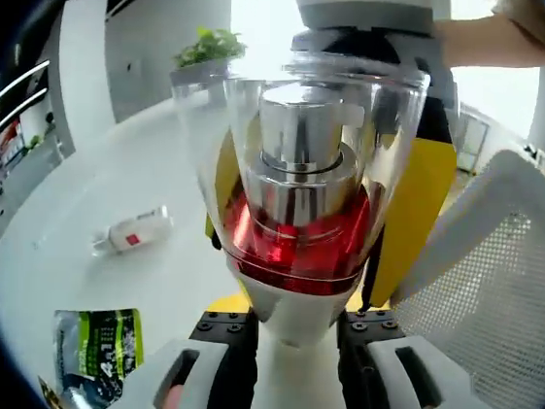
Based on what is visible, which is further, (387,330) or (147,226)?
(147,226)

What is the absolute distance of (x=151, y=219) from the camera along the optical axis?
0.200m

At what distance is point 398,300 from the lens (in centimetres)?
15.4

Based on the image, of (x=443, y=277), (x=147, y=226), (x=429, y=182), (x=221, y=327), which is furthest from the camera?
(x=147, y=226)

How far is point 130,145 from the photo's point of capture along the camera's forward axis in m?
0.482

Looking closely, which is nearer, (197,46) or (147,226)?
(147,226)

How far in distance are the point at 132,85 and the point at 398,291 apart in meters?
3.306

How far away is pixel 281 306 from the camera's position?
0.068 meters

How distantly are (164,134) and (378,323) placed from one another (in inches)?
24.14

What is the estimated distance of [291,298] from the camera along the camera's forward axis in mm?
63

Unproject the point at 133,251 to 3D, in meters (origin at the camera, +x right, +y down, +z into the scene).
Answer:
(-0.164, 0.054, 0.197)

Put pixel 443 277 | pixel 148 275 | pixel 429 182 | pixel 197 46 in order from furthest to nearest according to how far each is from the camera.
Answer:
1. pixel 197 46
2. pixel 148 275
3. pixel 443 277
4. pixel 429 182

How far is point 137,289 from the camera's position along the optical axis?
161mm

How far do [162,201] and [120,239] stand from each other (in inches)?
3.71

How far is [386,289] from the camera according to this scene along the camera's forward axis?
65 millimetres

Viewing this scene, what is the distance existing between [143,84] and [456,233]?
317.1 cm

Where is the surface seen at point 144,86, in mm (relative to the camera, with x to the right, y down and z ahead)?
(-1778, -1571, 2055)

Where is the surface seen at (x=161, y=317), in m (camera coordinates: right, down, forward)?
(-0.100, 0.098, 0.142)

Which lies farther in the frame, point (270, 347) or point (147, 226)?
point (147, 226)

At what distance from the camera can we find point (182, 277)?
0.577ft

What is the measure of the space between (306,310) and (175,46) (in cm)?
283.8

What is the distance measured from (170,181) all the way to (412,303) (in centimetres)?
36.4

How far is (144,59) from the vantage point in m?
1.807
